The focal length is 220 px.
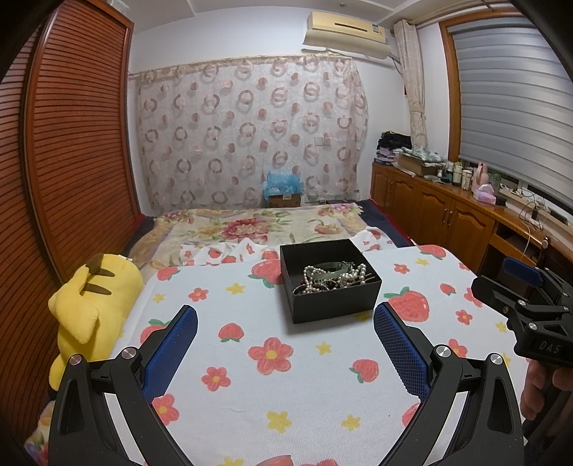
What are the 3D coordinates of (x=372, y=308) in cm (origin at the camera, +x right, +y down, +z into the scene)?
(13.1, 9.7, 30.9)

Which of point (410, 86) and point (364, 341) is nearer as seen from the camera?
point (364, 341)

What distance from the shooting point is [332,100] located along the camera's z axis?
1.79 m

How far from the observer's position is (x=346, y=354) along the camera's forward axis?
0.25 meters

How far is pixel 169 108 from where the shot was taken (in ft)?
5.20

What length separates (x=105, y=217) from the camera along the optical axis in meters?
0.78

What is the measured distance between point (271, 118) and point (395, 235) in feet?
5.05

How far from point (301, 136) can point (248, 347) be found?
6.776 feet

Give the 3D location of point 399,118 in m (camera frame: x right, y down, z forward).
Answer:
(1.247, -1.382, 1.915)

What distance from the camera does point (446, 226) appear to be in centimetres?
125.9

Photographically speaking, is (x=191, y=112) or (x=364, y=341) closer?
(x=364, y=341)

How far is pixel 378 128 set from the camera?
6.479 ft

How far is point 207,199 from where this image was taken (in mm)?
2081

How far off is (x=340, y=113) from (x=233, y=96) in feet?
3.42

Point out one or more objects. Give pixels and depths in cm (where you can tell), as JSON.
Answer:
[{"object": "pale green bangle", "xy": [331, 271]}, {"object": "slatted wooden wardrobe", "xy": [72, 143]}, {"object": "open black box", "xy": [335, 303], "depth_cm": 28.7}, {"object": "yellow plush toy", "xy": [90, 305]}, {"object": "printed cloth", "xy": [287, 376], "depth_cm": 22.4}, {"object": "floral blanket", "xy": [251, 226], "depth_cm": 127.1}]

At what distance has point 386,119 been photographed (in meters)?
1.93

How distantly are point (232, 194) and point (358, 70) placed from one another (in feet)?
6.09

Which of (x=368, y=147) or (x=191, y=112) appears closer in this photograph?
(x=191, y=112)
